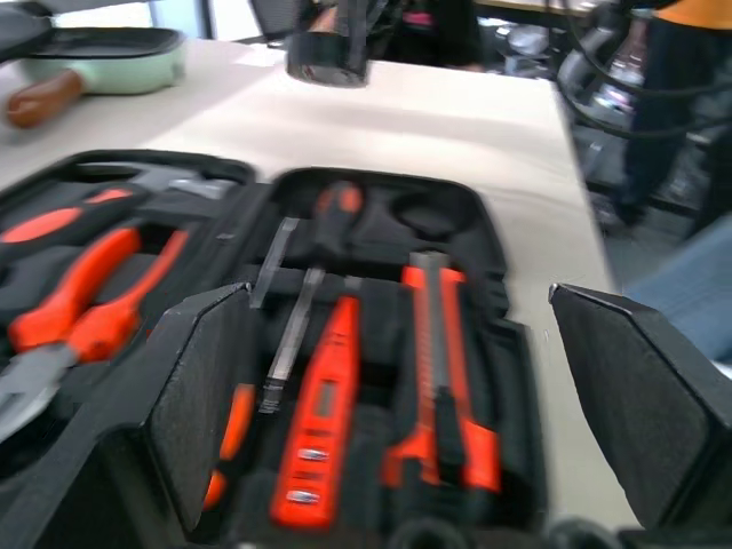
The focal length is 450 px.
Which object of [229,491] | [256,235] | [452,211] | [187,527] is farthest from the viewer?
[452,211]

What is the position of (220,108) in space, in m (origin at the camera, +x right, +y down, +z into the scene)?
(-0.159, -0.183, 0.491)

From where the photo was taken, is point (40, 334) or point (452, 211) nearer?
point (40, 334)

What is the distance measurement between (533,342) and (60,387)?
0.670 feet

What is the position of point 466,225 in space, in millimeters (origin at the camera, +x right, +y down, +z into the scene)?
(61, -31, 283)

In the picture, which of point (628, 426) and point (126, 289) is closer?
point (628, 426)

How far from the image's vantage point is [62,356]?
170mm

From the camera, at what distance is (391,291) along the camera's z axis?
0.222 meters

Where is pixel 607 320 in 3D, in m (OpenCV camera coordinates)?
(0.042, 0.008, 0.080)

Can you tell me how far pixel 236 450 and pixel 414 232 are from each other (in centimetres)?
16.3

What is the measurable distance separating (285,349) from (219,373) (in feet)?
0.355

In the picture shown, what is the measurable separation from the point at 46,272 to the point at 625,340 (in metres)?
0.234

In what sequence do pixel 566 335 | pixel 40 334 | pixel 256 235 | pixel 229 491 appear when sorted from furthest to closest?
pixel 256 235 → pixel 40 334 → pixel 229 491 → pixel 566 335

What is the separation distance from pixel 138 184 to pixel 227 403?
247mm

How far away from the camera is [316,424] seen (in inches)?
6.27

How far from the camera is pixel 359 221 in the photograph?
0.878ft

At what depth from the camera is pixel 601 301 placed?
0.271ft

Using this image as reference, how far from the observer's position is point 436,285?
227 millimetres

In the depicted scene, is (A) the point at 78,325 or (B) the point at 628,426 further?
(A) the point at 78,325

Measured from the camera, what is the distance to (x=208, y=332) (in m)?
0.077

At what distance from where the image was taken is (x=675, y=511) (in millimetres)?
64

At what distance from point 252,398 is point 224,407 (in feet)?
0.296

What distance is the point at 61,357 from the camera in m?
0.170
